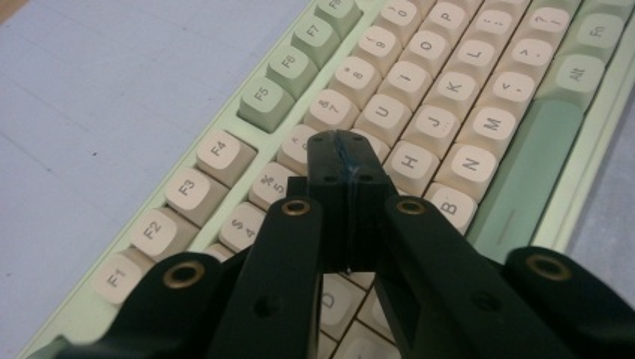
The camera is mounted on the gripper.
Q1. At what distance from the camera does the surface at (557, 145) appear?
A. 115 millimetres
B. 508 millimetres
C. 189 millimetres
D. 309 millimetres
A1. A. 115 millimetres

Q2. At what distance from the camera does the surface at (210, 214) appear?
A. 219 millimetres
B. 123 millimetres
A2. B. 123 millimetres

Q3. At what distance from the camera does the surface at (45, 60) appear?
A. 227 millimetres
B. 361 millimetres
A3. A. 227 millimetres

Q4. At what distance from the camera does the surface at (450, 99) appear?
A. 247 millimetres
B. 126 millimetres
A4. B. 126 millimetres

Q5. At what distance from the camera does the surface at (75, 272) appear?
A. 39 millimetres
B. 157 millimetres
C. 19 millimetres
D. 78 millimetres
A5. B. 157 millimetres

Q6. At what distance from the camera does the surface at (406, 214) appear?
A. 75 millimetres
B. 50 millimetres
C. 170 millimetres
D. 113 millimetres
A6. A. 75 millimetres

